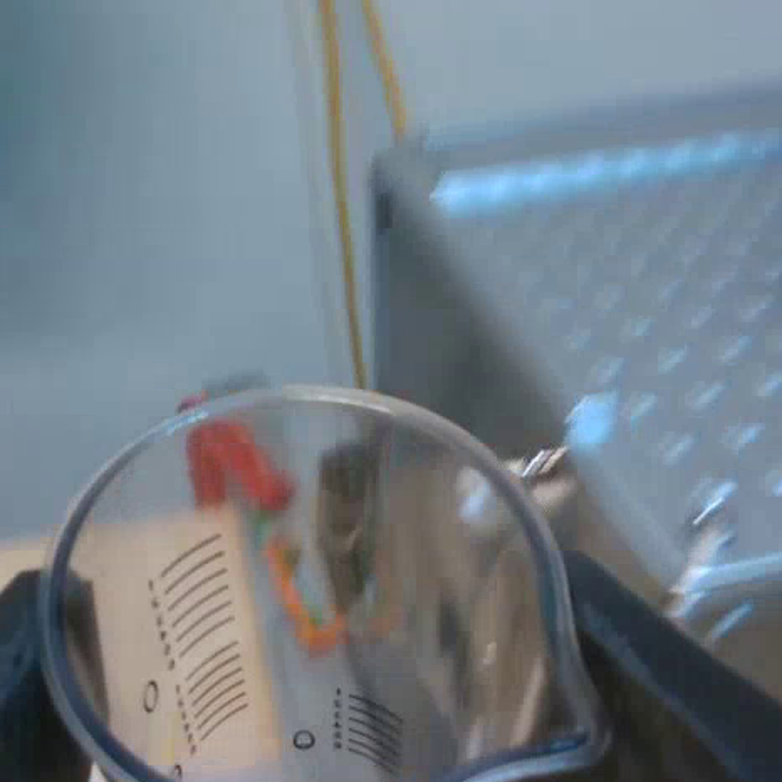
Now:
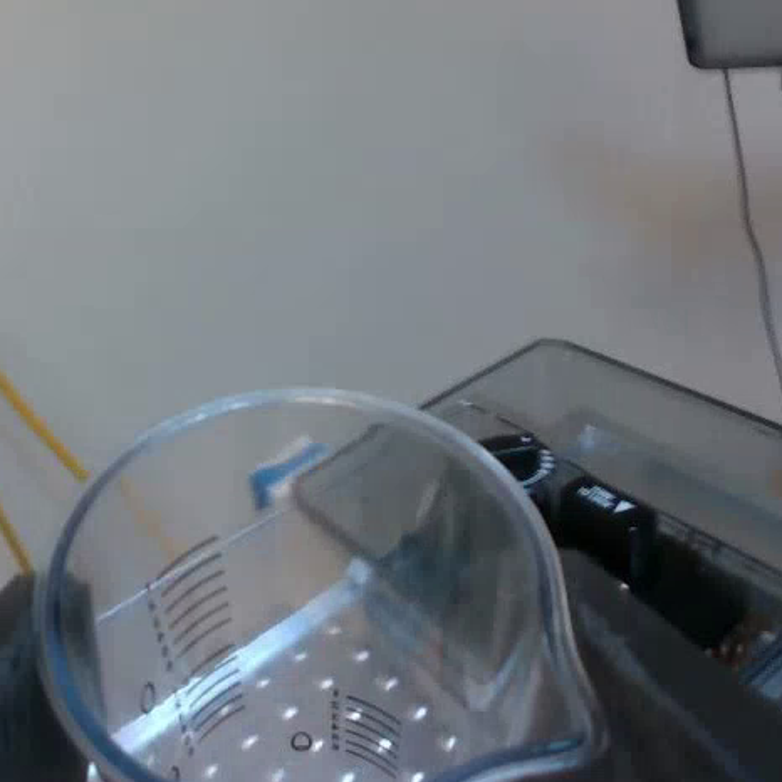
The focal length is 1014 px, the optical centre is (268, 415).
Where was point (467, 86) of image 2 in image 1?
out of view
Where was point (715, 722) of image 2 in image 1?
on the gripper
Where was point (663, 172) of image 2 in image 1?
out of view
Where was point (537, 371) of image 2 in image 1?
out of view
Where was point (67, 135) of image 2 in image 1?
out of view
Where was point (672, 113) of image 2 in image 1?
out of view
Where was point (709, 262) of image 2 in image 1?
out of view
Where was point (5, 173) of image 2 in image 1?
out of view
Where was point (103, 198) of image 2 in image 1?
out of view
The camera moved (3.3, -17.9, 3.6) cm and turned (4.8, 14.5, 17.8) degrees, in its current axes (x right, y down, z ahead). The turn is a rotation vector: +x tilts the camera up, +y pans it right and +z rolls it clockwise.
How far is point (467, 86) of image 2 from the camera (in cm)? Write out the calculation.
Same point in image 1: out of view, so can't triangulate
Depth: about 111.3 cm
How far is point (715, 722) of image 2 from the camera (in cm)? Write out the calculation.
Same point in image 1: it moves with the camera, so can't triangulate
Depth: about 8.0 cm
